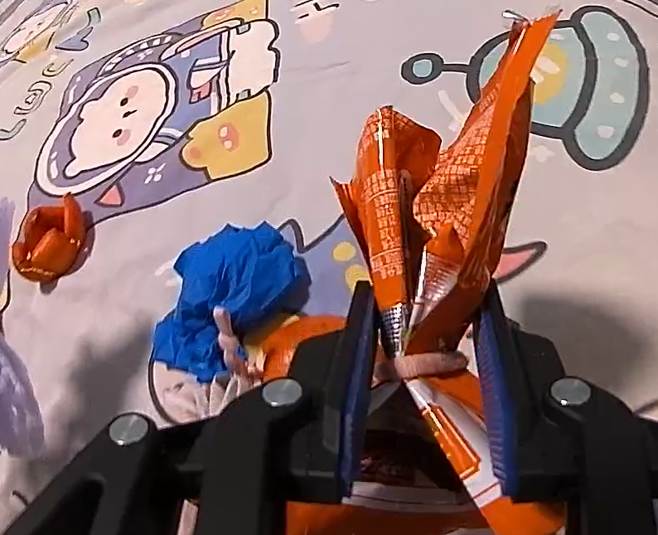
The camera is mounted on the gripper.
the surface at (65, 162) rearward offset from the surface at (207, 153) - 63 millimetres
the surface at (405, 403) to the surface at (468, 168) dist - 53 millimetres
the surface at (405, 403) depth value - 108 millimetres
